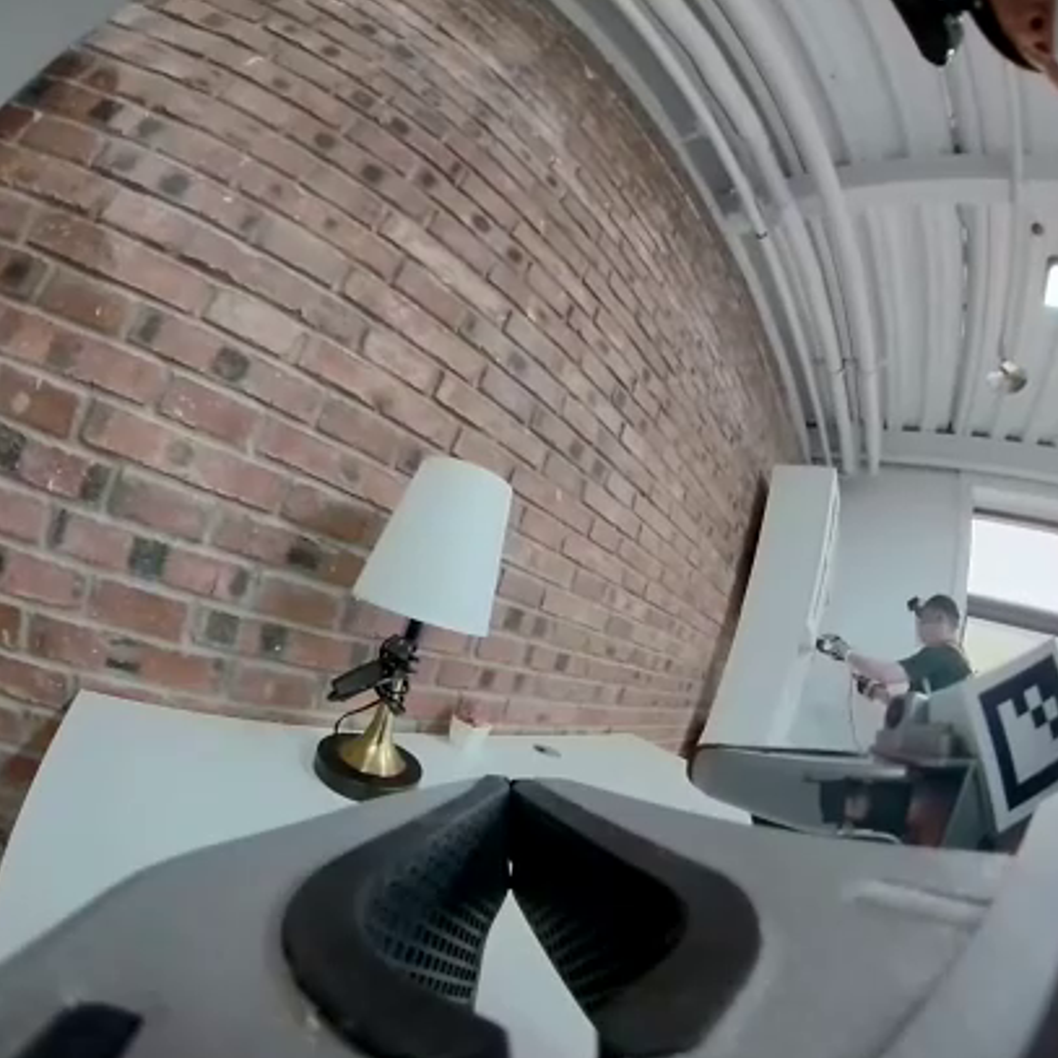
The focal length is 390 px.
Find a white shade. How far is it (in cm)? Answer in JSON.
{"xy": [432, 570], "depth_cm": 38.4}
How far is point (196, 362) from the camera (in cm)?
33.1
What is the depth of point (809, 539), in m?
1.341
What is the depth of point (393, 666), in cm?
42.8
